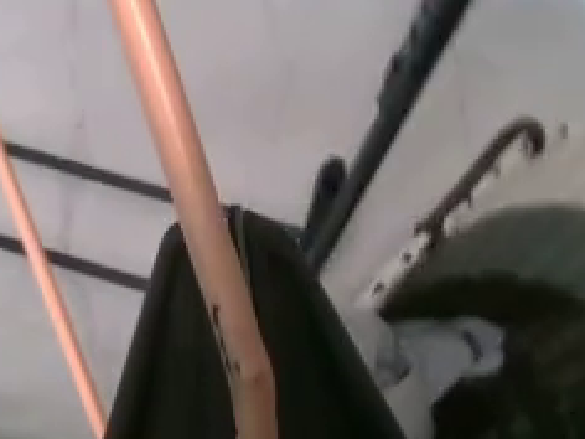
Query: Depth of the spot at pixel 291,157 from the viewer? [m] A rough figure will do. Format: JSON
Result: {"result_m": 1.21}
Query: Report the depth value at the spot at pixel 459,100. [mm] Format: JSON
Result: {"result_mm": 1295}
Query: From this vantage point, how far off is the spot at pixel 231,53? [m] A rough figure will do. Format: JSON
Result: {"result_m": 1.27}
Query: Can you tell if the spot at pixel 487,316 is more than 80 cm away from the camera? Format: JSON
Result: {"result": true}
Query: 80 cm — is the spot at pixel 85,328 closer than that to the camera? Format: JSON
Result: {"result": false}
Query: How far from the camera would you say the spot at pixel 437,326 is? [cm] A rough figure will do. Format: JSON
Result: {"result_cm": 109}
